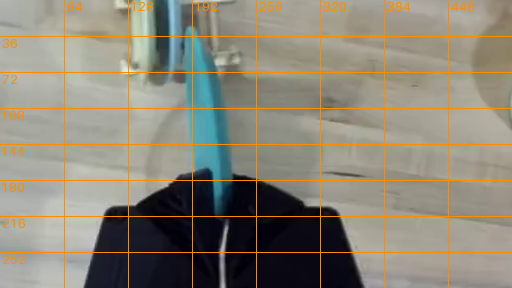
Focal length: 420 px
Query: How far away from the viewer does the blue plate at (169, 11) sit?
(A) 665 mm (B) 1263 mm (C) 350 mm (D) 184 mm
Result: C
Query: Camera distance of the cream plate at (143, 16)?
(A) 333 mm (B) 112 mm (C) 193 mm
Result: A
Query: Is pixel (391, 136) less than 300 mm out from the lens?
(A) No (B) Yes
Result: A
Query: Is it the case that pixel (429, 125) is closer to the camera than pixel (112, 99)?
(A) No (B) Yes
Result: A
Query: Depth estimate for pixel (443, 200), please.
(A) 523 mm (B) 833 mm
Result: A
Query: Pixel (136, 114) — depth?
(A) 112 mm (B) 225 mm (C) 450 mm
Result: C
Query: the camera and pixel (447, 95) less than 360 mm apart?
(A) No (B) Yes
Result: A
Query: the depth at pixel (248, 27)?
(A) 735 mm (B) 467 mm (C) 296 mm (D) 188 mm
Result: B
